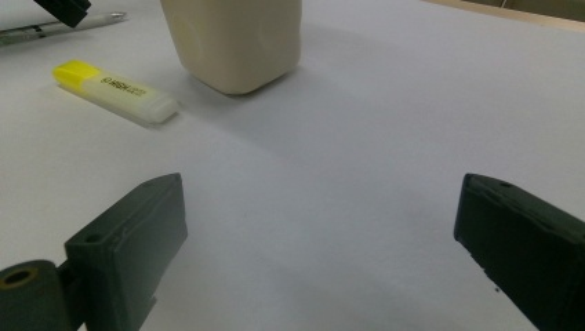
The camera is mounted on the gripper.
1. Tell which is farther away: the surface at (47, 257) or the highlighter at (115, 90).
the highlighter at (115, 90)
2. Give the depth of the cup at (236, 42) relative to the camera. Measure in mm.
190 mm
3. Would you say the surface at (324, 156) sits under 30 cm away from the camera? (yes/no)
yes
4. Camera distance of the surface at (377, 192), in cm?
16.1 cm
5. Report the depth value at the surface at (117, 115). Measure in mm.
215 mm
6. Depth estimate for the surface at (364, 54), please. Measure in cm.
26.8 cm
